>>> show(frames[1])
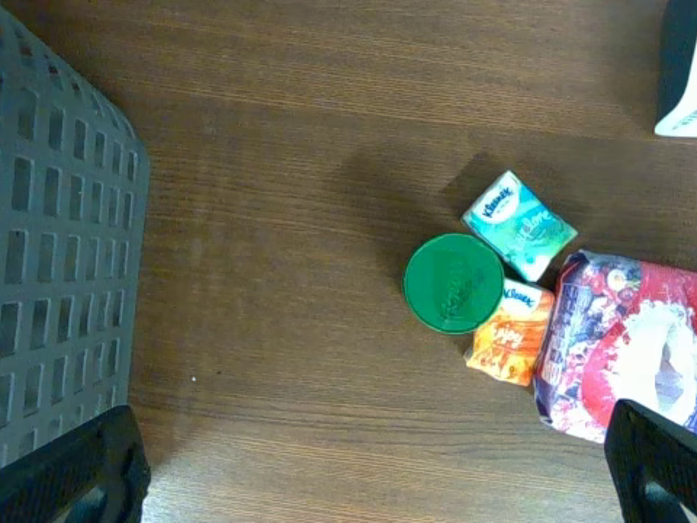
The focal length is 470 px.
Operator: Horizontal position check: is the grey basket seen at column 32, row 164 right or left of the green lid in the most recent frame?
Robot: left
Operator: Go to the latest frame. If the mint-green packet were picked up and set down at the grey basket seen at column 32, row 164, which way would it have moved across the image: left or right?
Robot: left
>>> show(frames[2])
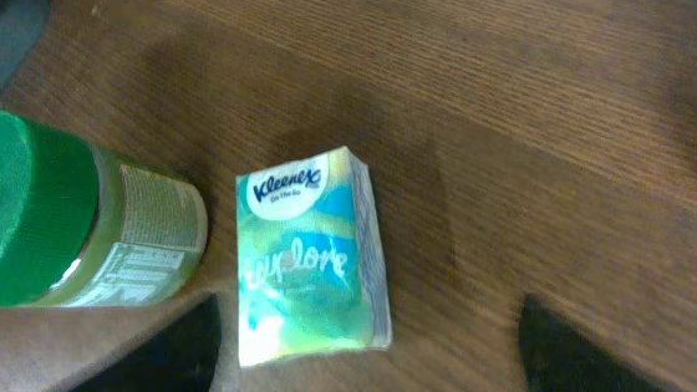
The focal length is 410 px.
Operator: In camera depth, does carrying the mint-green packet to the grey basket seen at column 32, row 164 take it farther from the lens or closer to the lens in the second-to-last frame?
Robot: closer
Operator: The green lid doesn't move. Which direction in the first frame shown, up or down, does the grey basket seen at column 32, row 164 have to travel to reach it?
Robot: down
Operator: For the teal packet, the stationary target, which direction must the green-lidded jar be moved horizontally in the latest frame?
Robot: right
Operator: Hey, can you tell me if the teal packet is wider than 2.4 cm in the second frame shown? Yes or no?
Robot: Yes
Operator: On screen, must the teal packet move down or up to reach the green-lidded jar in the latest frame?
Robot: up
